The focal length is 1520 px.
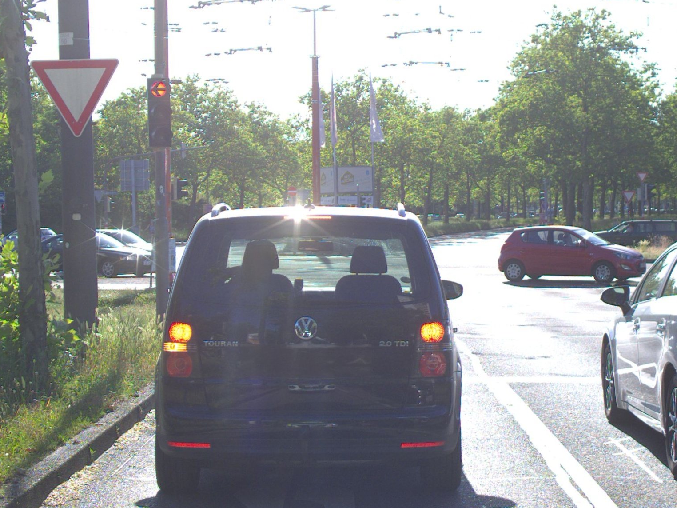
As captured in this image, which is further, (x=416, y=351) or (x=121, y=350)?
(x=121, y=350)

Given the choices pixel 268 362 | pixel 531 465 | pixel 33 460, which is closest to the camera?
pixel 268 362

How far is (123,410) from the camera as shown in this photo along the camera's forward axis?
37.3 ft

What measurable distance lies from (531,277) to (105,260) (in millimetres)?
14094

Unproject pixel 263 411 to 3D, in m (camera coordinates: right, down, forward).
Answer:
(-0.40, 0.83, 8.04)

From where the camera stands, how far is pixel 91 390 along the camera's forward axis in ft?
40.2

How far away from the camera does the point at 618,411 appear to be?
39.2 ft

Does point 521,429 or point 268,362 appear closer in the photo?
point 268,362

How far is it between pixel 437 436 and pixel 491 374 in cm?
769

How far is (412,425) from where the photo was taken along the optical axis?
7970 mm

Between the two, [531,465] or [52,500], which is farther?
[531,465]

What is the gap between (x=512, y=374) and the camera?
15551 millimetres

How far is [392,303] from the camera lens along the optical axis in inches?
317

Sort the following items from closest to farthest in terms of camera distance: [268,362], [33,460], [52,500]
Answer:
[268,362], [52,500], [33,460]

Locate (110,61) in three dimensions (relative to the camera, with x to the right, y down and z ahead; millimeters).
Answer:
(-2175, -1825, 14527)

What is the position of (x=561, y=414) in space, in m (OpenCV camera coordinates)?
(1.81, 1.29, 12.37)

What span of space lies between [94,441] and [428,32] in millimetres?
21190

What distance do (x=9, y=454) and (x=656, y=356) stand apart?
418cm

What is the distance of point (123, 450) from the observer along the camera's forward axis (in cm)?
1039

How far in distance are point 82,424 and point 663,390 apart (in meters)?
3.94

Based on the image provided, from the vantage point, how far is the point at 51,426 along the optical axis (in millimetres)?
10281

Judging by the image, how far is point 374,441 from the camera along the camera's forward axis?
7.94 m

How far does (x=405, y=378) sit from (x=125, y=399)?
4.54m
